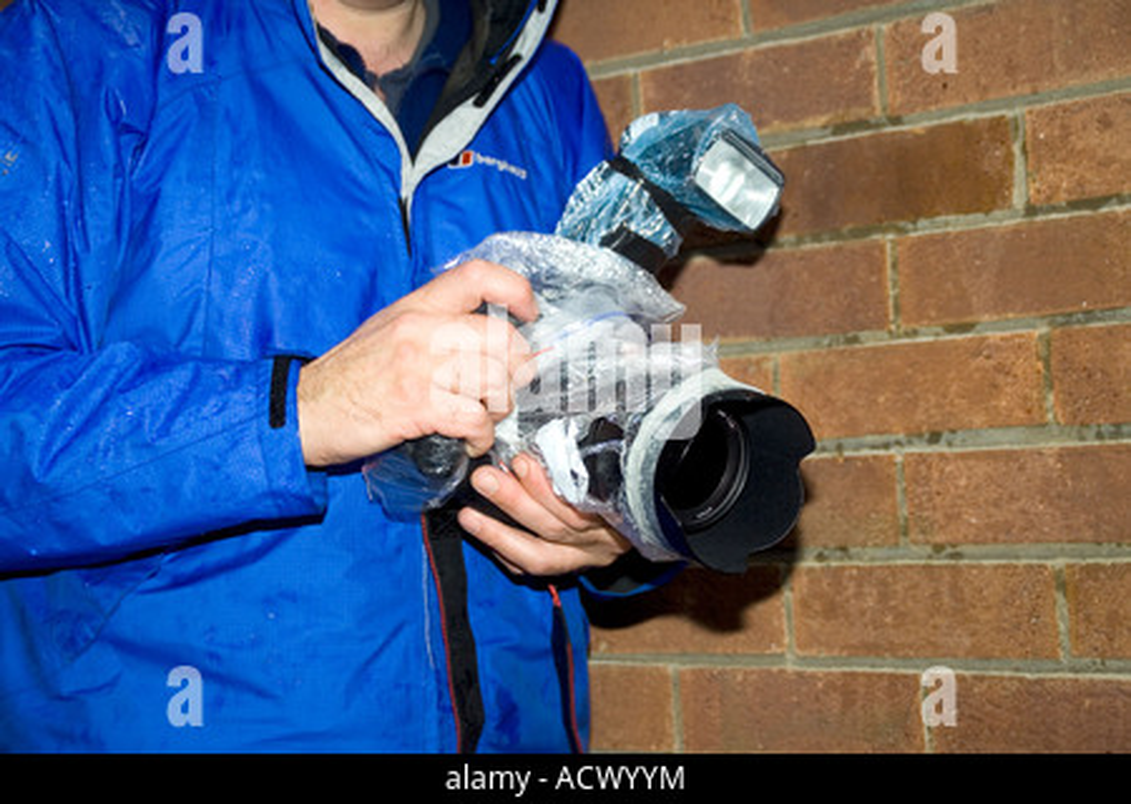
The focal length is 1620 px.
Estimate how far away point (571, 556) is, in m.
1.139
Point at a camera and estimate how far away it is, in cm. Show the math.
Position in the image: (632, 358)
Edge pixels: (637, 548), (672, 111)
Size in the image = √((672 - 637)² + (548 - 111)²) = 438 px
True size ≈ 28.5 cm
Distance from the camera = focal length × true size / size in the image = 1620 × 28.5 / 438 = 105.4 cm
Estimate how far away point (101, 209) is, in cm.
107.3
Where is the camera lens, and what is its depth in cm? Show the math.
Position in the image: (707, 471)
Edge pixels: (684, 531), (727, 413)
Size in the image = √((727 - 684)² + (531 - 413)²) = 126 px
True size ≈ 8.2 cm
Distance from the camera = focal length × true size / size in the image = 1620 × 8.2 / 126 = 105.4 cm
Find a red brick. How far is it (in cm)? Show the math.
Position in the image: (926, 611)
Edge pixels: (792, 609), (1054, 614)
Size in the image = √((1054 - 792)² + (614 - 609)²) = 262 px
True size ≈ 20.3 cm
Distance from the camera = focal length × true size / size in the image = 1620 × 20.3 / 262 = 125.5 cm
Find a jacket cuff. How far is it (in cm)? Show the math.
Position in the image: (287, 443)
Edge pixels: (275, 358), (300, 513)
Size in the image = √((300 - 275)² + (513 - 358)²) = 157 px
True size ≈ 9.9 cm
Distance from the camera = focal length × true size / size in the image = 1620 × 9.9 / 157 = 102.2 cm
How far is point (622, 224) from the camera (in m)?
1.165
